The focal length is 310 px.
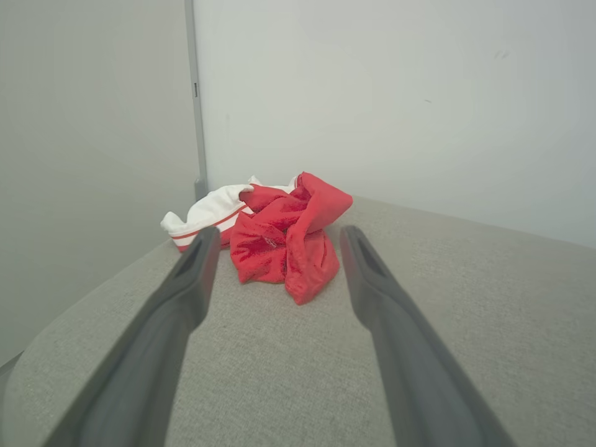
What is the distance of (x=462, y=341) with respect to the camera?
266 mm

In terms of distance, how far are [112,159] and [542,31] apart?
879mm

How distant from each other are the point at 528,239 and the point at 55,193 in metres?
0.817

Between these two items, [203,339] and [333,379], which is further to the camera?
[203,339]

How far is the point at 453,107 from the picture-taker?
1.988 ft

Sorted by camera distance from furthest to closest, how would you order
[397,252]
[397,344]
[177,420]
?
[397,252], [177,420], [397,344]

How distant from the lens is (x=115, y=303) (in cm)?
31.4

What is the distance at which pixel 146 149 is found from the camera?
0.737 m

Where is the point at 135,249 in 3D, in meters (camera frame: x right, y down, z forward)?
(-0.428, 0.069, 0.784)

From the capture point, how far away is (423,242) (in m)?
0.409

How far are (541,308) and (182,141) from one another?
2.784 feet

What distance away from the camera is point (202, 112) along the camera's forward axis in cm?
88.2

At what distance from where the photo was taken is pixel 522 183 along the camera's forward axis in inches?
23.85

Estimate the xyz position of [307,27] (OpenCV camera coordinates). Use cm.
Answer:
(2.0, -44.3, 66.1)

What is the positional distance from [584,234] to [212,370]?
0.736 m

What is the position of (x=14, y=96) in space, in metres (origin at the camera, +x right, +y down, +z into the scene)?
(-0.470, -0.210, 0.463)

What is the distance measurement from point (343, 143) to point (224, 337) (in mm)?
577

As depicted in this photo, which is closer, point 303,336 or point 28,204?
point 303,336

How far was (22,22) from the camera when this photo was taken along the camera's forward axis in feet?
1.453

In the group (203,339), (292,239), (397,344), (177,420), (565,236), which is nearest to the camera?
(397,344)

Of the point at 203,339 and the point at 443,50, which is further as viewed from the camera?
the point at 443,50

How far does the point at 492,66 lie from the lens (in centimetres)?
55.1

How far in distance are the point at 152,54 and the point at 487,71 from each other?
0.719 m
